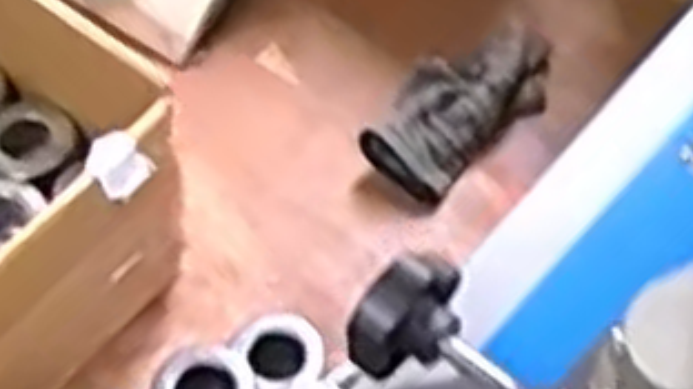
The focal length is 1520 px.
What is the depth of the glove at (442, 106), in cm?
107.3
